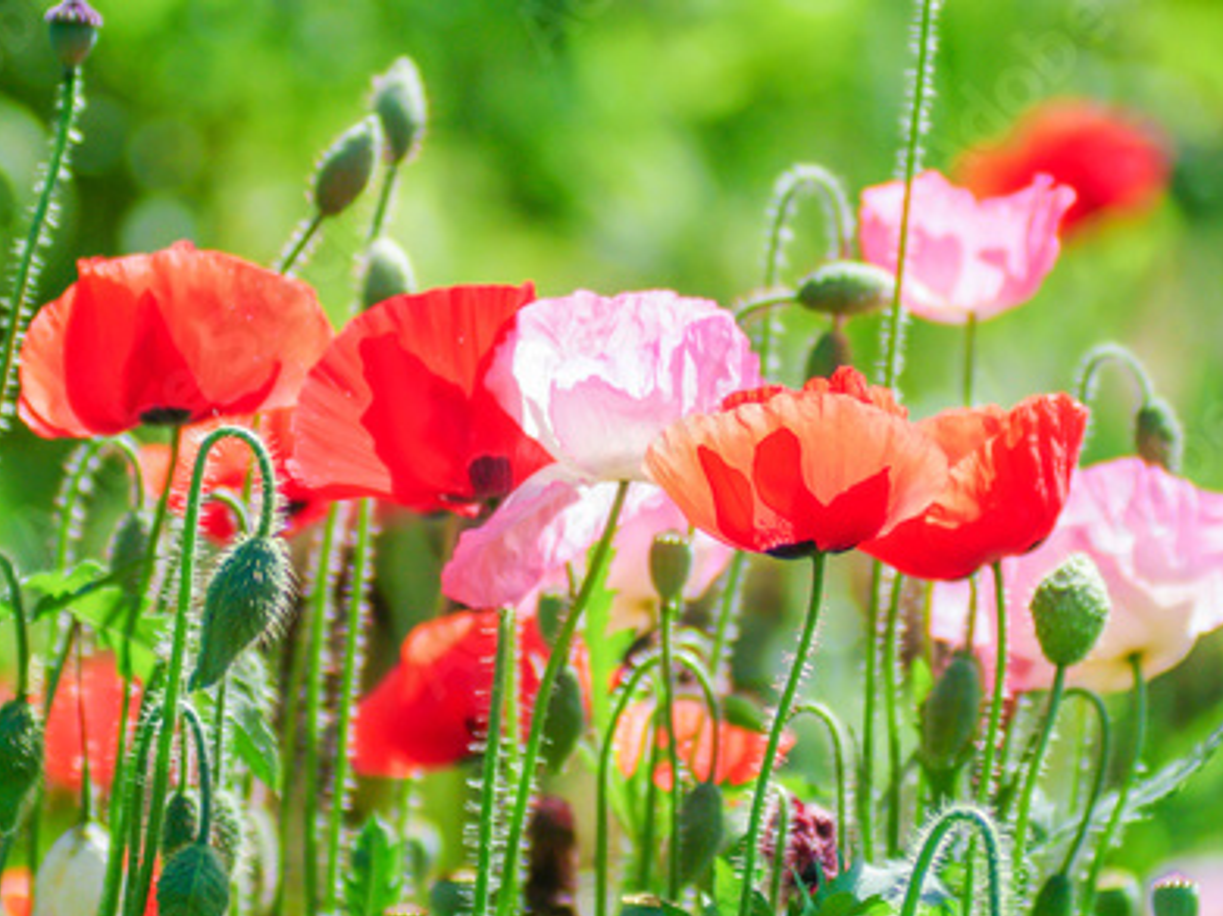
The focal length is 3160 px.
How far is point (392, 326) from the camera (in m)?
0.555
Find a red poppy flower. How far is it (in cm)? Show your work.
Position in the image: (167, 342)
Opposite edges: (23, 370), (323, 314)
Apparent size = √((323 - 23)² + (370 - 314)²) = 305 px
Actual size ≈ 5.5 cm
Distance = focal length × actual size / apparent size = 3160 × 5.5 / 305 = 57.0 cm
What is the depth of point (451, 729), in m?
0.670
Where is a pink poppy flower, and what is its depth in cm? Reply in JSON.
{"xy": [1140, 567], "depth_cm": 64.1}
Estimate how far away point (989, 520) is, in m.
0.559
